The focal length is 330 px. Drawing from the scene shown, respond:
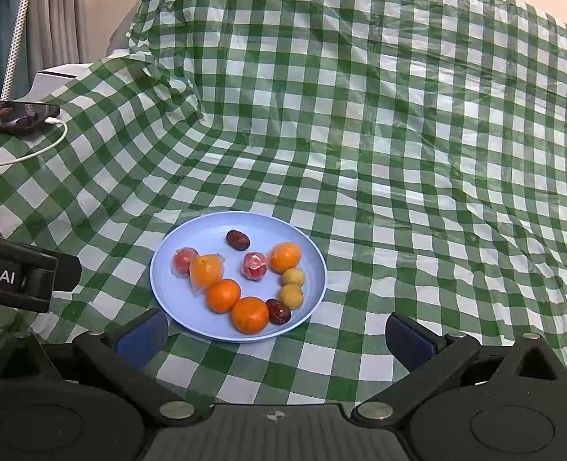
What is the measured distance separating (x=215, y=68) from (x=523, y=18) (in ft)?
2.289

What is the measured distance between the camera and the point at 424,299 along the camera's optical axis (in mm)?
386

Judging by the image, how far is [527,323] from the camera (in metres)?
0.361

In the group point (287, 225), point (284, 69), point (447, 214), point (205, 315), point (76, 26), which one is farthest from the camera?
point (76, 26)

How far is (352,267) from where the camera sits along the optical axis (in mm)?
423

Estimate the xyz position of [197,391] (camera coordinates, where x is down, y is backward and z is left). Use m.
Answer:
(0.146, -0.274, 0.078)

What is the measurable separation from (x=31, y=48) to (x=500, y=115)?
3.885 feet

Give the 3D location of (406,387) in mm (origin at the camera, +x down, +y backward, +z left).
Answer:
(34, -64, -27)

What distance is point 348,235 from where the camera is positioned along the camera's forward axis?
1.558 feet

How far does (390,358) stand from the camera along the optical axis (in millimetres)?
317

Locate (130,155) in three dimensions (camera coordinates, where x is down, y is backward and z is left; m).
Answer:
(-0.122, -0.495, 0.246)

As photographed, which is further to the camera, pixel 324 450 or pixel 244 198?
pixel 244 198

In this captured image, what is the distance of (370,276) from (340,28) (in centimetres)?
48.0

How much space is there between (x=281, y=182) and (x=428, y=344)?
1.575 feet

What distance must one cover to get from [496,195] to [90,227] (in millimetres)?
704

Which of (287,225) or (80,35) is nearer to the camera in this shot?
(287,225)

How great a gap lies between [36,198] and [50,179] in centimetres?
3.7

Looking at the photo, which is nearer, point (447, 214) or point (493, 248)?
point (493, 248)

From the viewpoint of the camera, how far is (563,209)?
529mm

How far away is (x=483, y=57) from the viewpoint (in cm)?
54.0

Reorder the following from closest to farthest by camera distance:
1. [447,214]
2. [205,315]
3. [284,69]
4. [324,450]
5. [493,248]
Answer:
[324,450], [205,315], [493,248], [447,214], [284,69]

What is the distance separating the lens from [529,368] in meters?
0.069

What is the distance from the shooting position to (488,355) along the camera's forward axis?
7.8 cm
